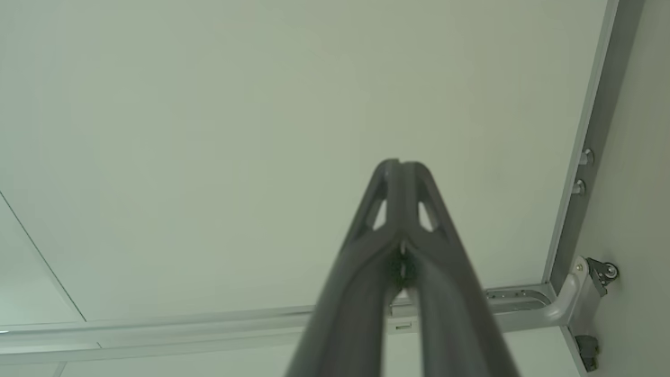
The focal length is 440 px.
- How much is the distance from the spot at (457, 58) to the spot at (528, 166)?
1. 3 inches
2. 6 inches
3. 12 inches
4. 22 inches
- 3. 12 inches
- How far off is the spot at (542, 166) from whoever took this picture?
1. 35 inches
2. 11 inches
3. 23 inches
4. 16 inches
- 1. 35 inches
- Out of the spot at (499, 67) and the spot at (60, 196), which one is the farther away?
1. the spot at (499, 67)
2. the spot at (60, 196)
- 2. the spot at (60, 196)
